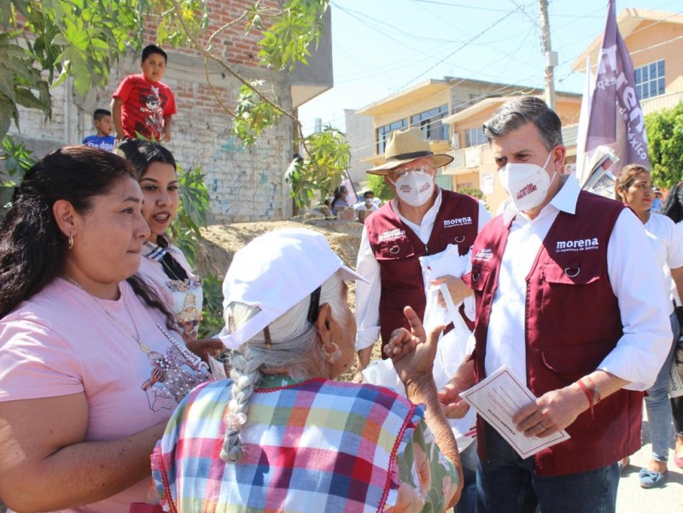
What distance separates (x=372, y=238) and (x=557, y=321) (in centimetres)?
164

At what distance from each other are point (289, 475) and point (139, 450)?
1.74 ft

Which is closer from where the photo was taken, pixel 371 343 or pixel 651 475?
pixel 371 343

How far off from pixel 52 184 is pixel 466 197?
2.50 metres

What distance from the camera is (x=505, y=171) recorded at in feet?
7.63

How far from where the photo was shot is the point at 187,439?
1.41 meters

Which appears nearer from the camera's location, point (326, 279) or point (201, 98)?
point (326, 279)

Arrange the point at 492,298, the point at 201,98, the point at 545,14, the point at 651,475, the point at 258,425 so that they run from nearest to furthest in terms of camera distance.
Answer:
the point at 258,425
the point at 492,298
the point at 651,475
the point at 201,98
the point at 545,14

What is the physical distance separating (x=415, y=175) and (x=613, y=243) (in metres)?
1.62

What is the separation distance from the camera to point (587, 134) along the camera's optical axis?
19.1ft

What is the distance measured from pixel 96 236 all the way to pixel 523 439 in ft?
5.22

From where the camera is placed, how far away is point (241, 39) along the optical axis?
9555mm

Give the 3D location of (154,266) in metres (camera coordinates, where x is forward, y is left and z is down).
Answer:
(2.65, 0.85, 0.04)

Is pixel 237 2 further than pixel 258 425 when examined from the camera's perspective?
Yes

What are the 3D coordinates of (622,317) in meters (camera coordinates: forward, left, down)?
(2.02, -0.97, 0.21)

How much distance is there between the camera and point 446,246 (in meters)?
3.42

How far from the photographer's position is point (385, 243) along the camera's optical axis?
3.50 metres

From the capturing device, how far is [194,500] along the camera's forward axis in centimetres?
135

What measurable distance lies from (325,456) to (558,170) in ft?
5.17

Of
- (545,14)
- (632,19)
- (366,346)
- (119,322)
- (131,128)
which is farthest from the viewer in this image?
(632,19)

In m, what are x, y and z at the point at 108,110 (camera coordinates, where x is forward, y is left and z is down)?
(7.95, 3.15, -1.97)

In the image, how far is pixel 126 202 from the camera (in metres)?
1.86

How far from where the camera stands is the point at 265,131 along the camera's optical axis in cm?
981
